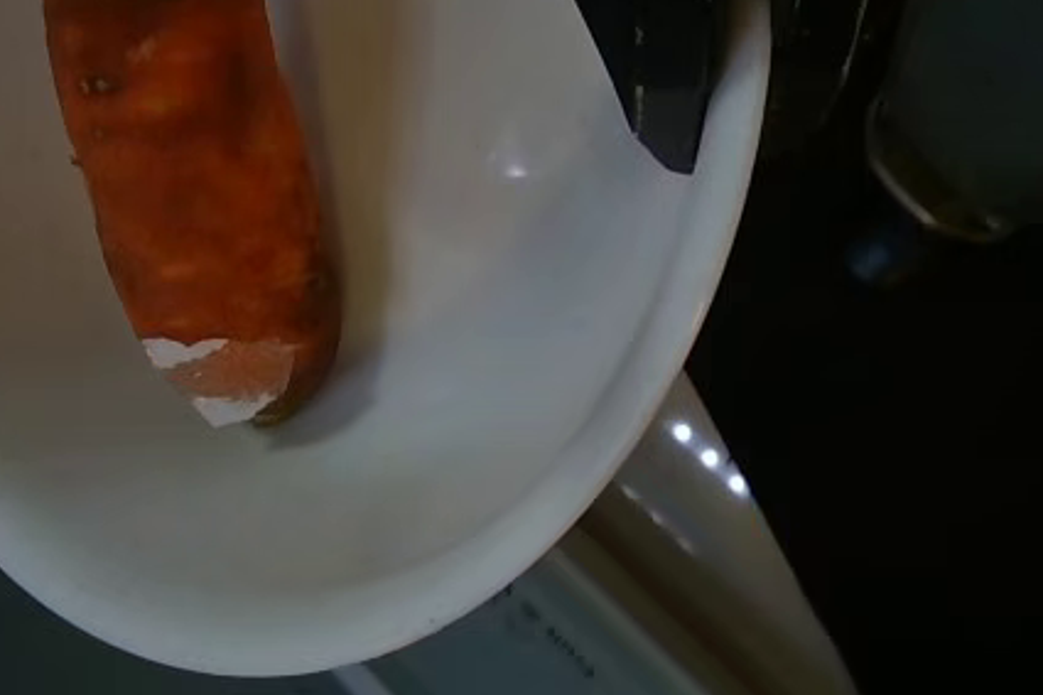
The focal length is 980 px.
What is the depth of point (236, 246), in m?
0.131
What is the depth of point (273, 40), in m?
0.137
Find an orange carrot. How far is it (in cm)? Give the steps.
Location: (155, 42)
Opposite edges: (51, 65), (265, 9)
Apparent size = √((265 - 51)² + (65 - 9)²) = 221 px
Physical size ≈ 2.8 cm
Depth = focal length × physical size / apparent size = 980 × 2.8 / 221 = 12.4 cm
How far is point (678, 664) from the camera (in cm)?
55.9
